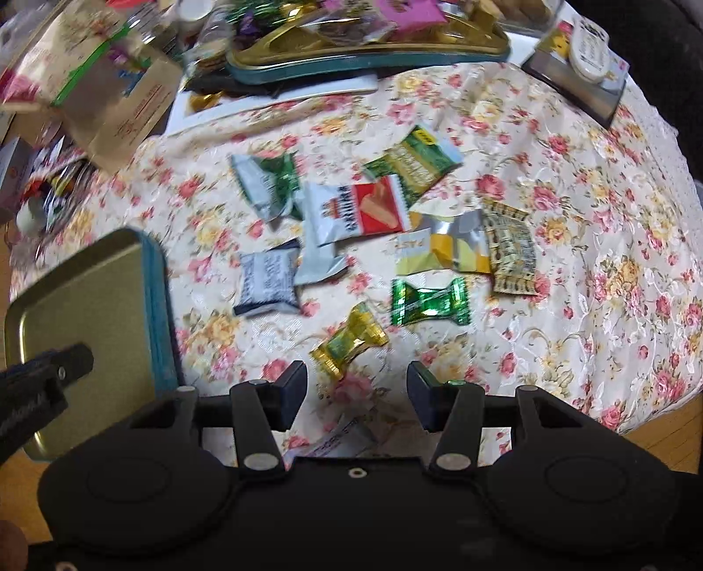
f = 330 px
Who is nearer to the camera, the spot at (x=317, y=134) or the spot at (x=335, y=538)?
The spot at (x=335, y=538)
distance from camera to the spot at (x=234, y=294)?
0.251 metres
Quick sanity check: the spot at (x=593, y=395) more than 0.5 metres out from the camera? Answer yes or no.
No
Can you estimate how far the spot at (x=335, y=7) is from the spot at (x=593, y=395)?
0.424 metres
Are the camera and the spot at (x=335, y=7) separated by more than 0.1 metres? Answer yes or no.
Yes
From the camera, how far is the spot at (x=366, y=108)?
0.273 metres
Say how far the spot at (x=335, y=538) is from the spot at (x=366, y=108).
0.312 metres
